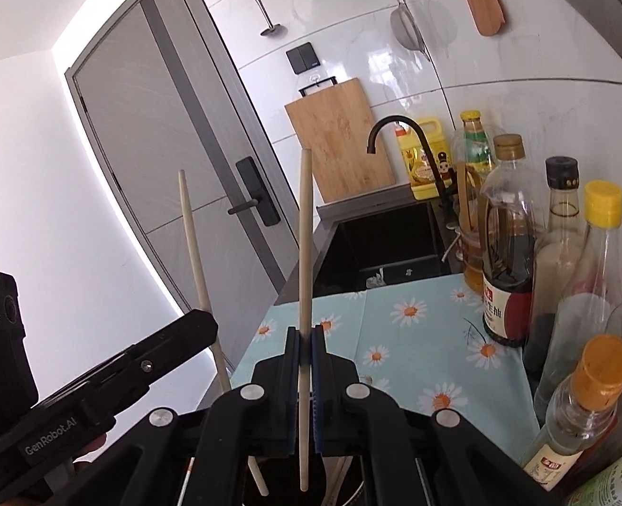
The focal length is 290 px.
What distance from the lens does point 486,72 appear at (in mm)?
336

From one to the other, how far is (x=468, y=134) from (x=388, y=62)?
0.48 meters

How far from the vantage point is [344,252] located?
91.8 centimetres

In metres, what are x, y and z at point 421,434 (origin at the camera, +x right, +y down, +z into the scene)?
(0.031, 0.050, 0.065)

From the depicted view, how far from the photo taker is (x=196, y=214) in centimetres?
122.3

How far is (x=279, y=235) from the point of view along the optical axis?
116.6 centimetres

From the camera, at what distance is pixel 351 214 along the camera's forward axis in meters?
0.96

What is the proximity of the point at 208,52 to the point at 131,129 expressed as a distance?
0.53m

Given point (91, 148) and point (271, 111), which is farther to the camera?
point (91, 148)

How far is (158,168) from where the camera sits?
1.14 meters

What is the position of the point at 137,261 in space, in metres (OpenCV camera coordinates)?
(-0.951, 0.037, 1.396)

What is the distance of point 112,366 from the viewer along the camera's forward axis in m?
0.09

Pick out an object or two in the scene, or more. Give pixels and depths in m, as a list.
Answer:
- faucet (426, 148): 0.700 m

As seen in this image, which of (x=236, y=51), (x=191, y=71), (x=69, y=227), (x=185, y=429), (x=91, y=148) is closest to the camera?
(x=185, y=429)

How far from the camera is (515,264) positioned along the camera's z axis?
0.883 feet

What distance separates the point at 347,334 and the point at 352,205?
0.58 meters

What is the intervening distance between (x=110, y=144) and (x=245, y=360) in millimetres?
1296

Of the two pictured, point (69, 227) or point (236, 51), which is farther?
point (69, 227)
